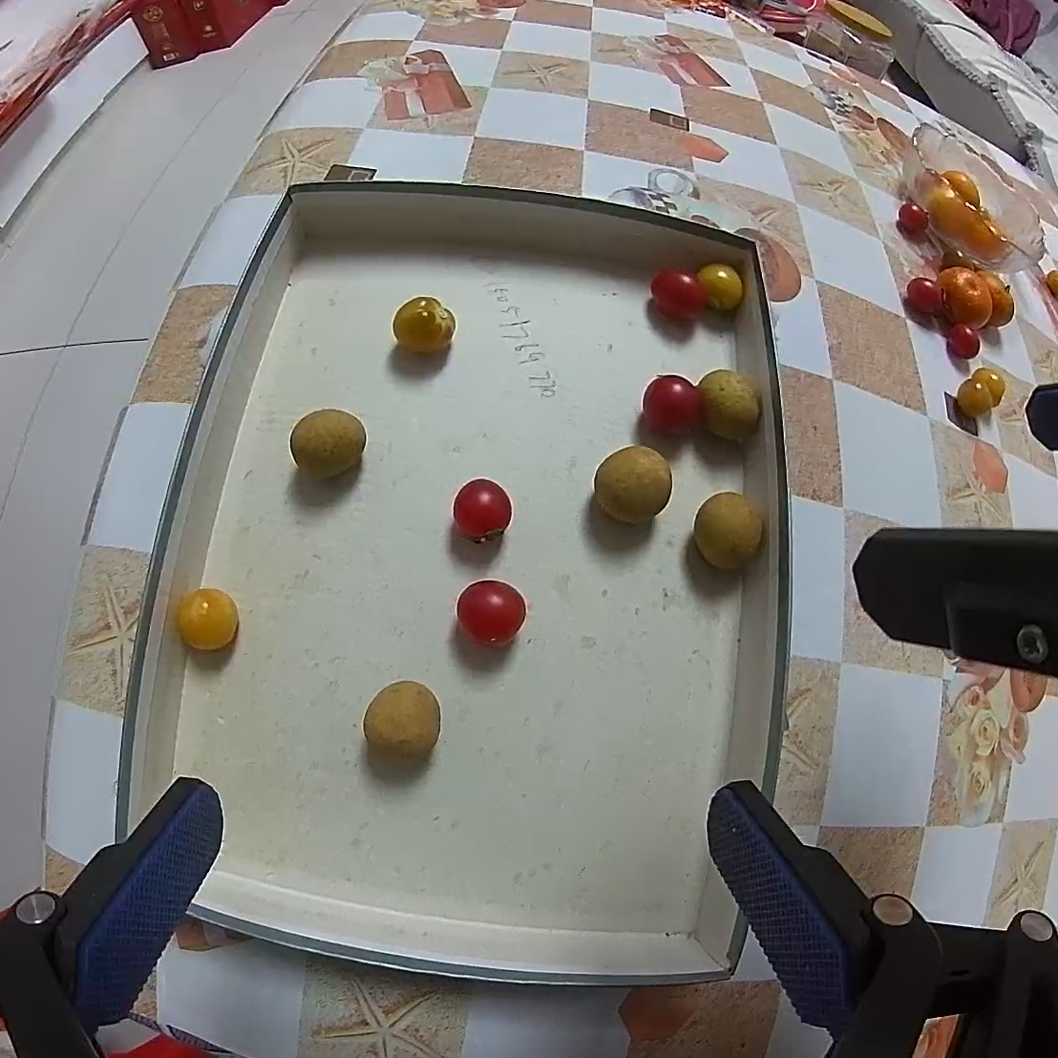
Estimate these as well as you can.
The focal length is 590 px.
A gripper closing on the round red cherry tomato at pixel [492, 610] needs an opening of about 2.2cm.
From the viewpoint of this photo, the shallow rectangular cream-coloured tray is 19.1cm away.
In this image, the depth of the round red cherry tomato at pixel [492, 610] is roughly 18.6cm.
